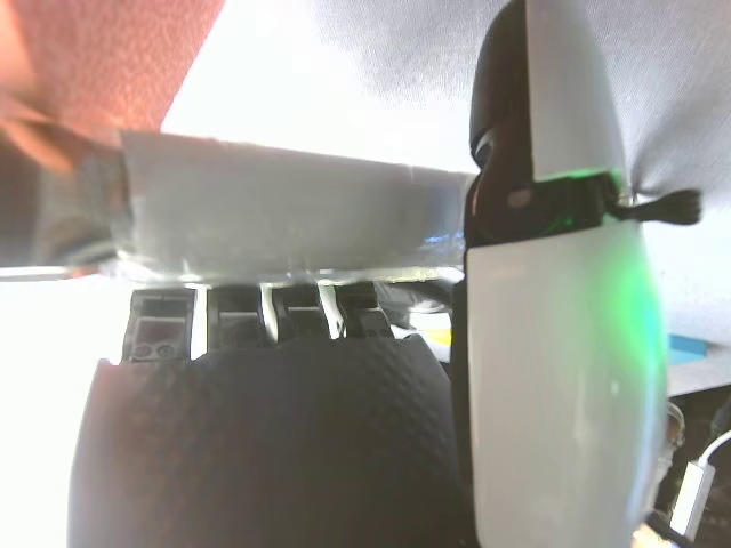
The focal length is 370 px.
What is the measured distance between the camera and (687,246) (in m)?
0.194

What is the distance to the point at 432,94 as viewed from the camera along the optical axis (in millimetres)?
148

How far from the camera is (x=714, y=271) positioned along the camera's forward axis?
8.20 inches

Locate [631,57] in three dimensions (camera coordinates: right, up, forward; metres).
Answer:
(0.087, 0.079, 0.114)

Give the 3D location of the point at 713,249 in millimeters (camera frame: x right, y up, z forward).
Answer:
(191, 25, 191)

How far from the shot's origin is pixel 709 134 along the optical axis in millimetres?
129

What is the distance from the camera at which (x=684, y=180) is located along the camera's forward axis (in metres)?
0.153

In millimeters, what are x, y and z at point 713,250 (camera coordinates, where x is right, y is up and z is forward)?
(192, 24, 192)

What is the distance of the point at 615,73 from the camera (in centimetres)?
12.0

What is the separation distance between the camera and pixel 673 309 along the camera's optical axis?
267mm

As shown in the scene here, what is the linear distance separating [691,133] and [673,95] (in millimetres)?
21

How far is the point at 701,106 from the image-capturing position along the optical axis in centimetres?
12.1

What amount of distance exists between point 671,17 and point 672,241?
5.33 inches

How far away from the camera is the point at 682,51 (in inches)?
4.20
